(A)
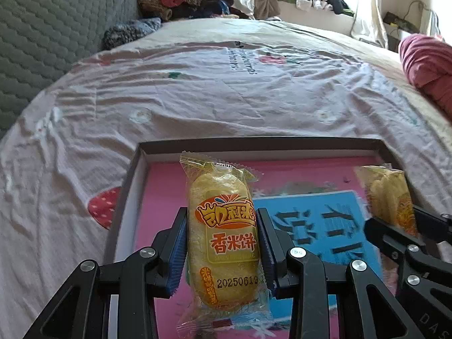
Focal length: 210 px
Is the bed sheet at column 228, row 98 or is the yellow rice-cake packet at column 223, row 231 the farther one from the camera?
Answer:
bed sheet
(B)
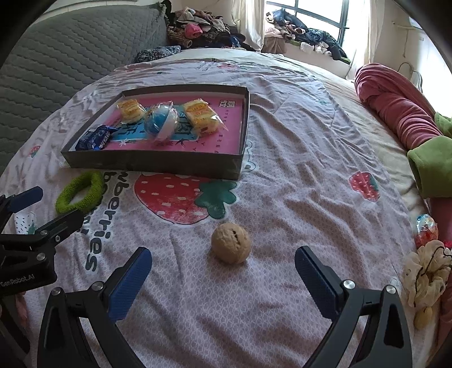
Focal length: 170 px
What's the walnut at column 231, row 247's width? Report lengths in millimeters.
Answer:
33
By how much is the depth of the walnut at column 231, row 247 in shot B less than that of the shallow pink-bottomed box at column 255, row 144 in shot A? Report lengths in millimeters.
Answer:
90
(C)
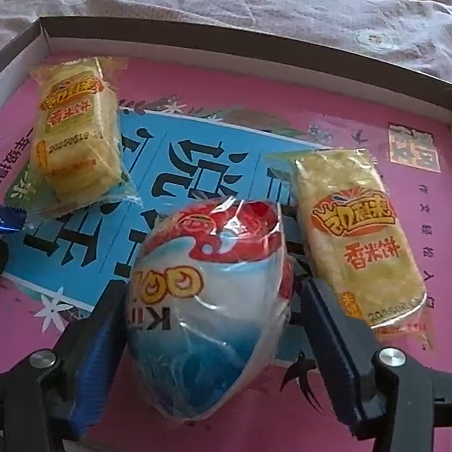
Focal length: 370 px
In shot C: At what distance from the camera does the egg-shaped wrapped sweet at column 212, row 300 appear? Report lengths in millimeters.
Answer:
87
